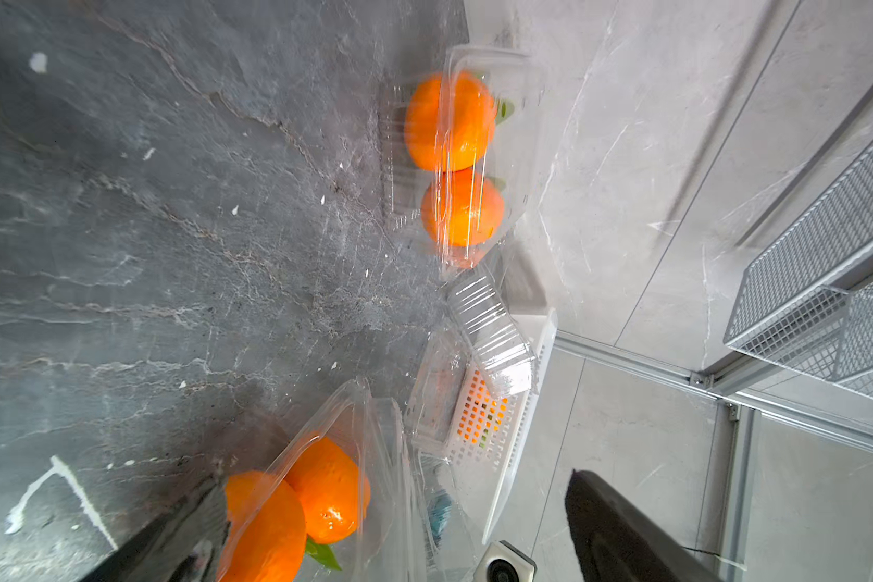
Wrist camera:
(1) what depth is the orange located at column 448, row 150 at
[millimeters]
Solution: Around 212 millimeters.
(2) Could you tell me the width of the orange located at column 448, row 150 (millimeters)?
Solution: Around 60 millimeters.
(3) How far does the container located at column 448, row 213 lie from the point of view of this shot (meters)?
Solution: Around 0.246 meters.
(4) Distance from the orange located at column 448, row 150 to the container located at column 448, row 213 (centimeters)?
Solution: Around 4.4 centimeters.
